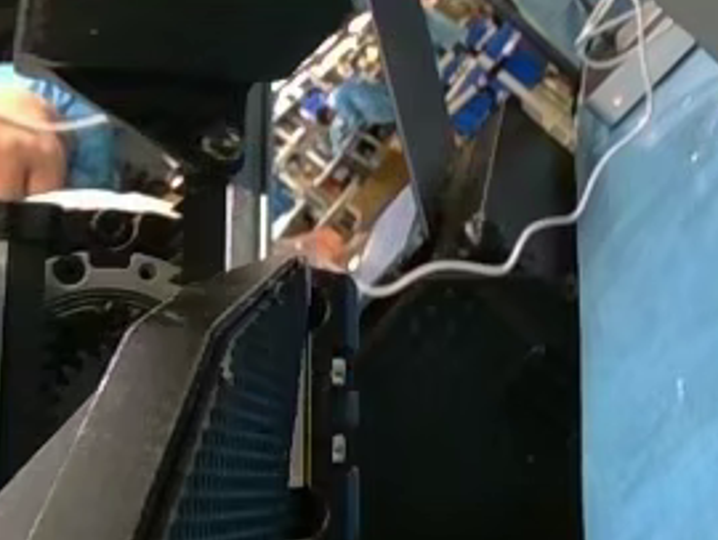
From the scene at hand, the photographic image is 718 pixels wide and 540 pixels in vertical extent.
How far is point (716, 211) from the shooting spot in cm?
59.1

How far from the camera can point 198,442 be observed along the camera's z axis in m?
0.073

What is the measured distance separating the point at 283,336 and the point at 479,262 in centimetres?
59.1

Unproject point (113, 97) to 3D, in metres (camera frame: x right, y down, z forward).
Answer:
(-0.036, -0.025, 0.156)

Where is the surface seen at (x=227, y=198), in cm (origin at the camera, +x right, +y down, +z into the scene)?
(-2.0, -1.1, 16.7)

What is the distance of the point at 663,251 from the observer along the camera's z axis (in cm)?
62.2

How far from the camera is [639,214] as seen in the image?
71.4cm

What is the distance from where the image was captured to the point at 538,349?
0.672m

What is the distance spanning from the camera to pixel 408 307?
66.6 cm

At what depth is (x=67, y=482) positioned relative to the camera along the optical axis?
2.79 inches

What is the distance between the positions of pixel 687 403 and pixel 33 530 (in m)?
0.429

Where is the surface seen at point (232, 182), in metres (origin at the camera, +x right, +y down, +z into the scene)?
(-0.020, -0.014, 0.167)

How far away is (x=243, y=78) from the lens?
158 millimetres

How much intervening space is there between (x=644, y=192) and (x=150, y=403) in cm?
69.6

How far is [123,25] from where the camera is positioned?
5.46 inches
